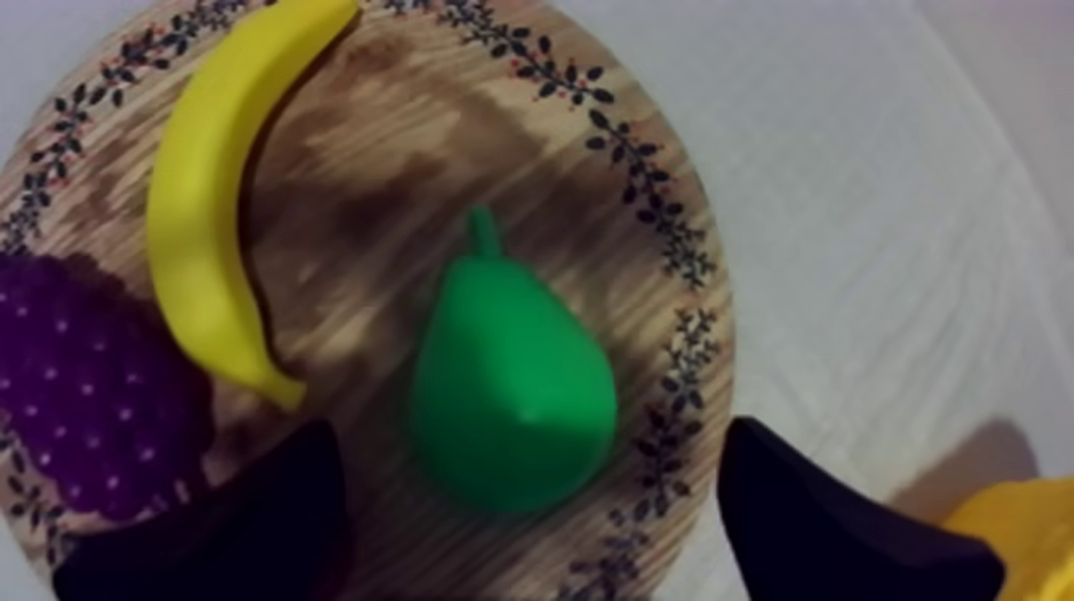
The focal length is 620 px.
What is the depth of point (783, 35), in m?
0.262
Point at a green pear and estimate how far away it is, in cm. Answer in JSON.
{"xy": [512, 392], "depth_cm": 16.2}
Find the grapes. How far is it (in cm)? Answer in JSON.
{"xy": [88, 392], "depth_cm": 14.2}
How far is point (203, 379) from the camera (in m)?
0.188
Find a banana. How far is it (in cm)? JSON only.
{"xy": [214, 194], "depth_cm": 17.4}
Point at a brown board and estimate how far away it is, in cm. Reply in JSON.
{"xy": [401, 146], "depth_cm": 21.5}
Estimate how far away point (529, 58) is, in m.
0.222
